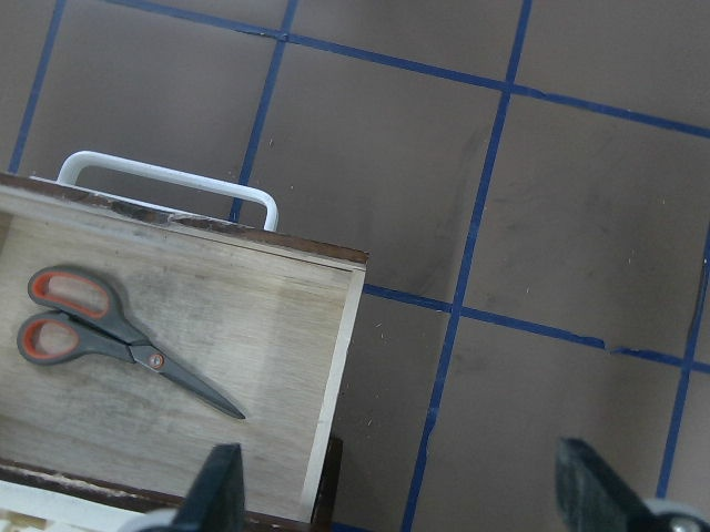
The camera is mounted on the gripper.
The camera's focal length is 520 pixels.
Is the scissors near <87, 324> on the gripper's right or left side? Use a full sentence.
To reach the scissors near <87, 324>, the hand has to go left.

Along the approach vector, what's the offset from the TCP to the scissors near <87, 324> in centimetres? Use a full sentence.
The forward offset of the scissors near <87, 324> from the gripper's fingertips along the tool axis is 23.8 cm.

